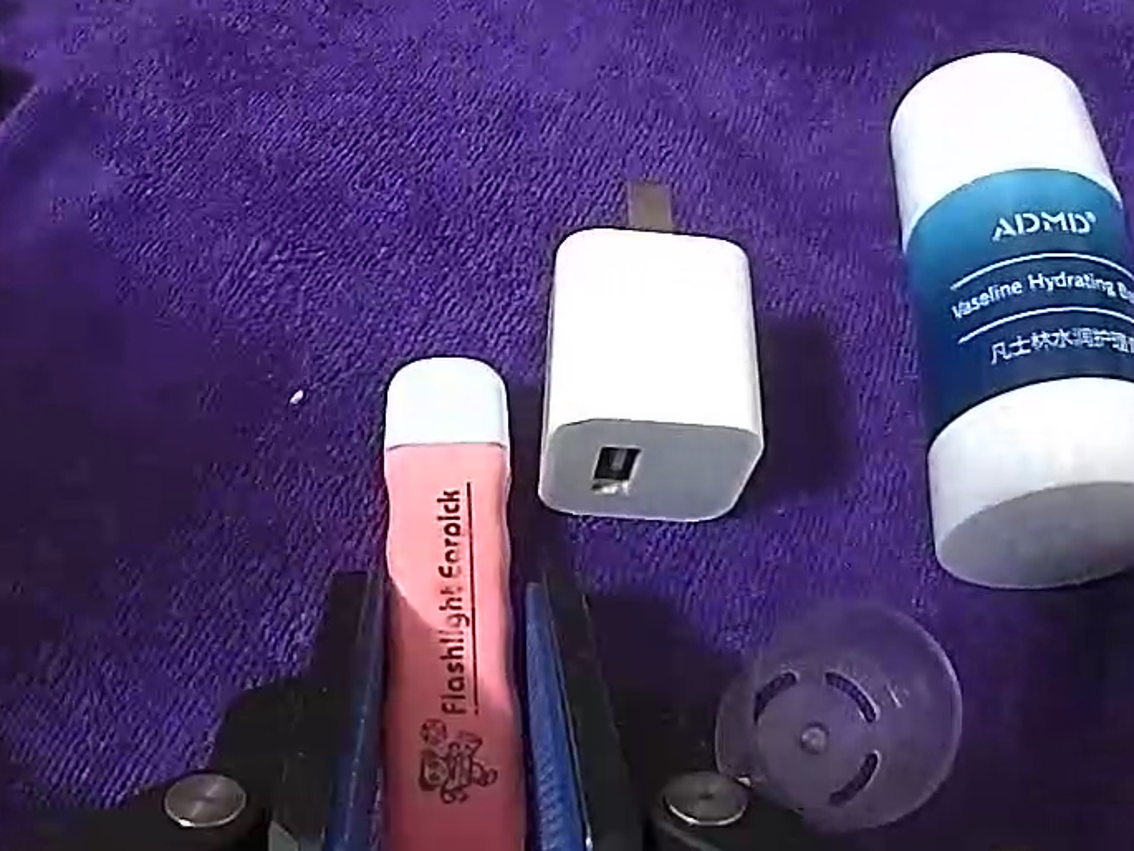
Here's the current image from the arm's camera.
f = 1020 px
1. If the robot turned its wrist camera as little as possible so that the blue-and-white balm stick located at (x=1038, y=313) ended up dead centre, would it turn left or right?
Right
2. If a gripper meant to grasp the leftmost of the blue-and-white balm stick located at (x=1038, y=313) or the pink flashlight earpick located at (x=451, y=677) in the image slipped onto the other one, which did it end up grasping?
The blue-and-white balm stick
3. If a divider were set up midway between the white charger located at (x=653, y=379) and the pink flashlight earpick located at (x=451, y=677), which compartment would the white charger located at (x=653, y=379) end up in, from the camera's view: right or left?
Right
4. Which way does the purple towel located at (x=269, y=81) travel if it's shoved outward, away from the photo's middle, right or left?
Left
